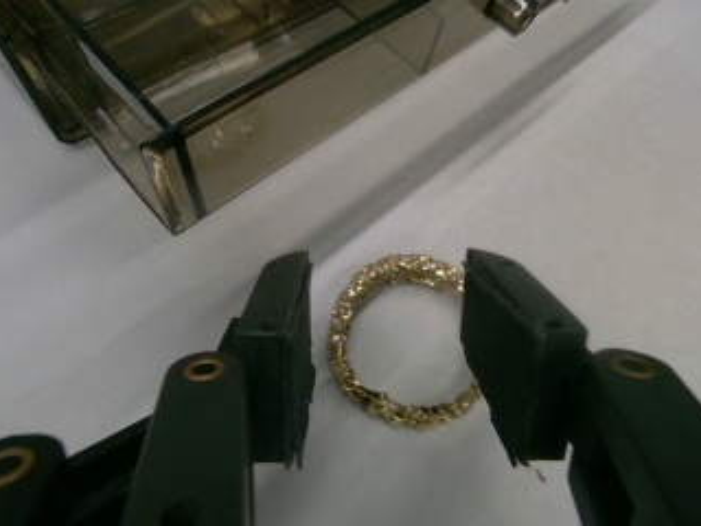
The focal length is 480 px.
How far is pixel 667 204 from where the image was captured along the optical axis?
6.31 inches

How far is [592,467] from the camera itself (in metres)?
0.066

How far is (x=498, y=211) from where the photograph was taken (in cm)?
15.3

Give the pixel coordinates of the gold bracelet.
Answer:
[401, 338]

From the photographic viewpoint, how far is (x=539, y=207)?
0.155 metres

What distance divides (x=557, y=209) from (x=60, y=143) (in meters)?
0.161

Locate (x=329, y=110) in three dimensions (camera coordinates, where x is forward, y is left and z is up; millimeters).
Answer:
(108, 5, 35)

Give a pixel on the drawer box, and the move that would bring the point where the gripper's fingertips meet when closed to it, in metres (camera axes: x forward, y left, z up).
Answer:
(235, 99), offset (-0.032, 0.026, 0.036)

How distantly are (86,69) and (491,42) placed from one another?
6.12 inches

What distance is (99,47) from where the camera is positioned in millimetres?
83

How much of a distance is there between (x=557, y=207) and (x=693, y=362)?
0.191ft

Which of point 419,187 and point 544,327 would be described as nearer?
point 544,327

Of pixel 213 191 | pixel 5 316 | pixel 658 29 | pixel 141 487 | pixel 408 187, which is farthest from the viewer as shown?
pixel 658 29

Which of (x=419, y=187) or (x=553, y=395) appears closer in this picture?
(x=553, y=395)

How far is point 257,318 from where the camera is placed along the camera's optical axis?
7.5cm

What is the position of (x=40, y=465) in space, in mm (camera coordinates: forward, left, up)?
(54, 36, -24)

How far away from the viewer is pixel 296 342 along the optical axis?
0.078 m

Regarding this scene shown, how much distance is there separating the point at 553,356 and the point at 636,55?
0.591 ft

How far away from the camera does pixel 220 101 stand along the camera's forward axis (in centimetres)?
8.0
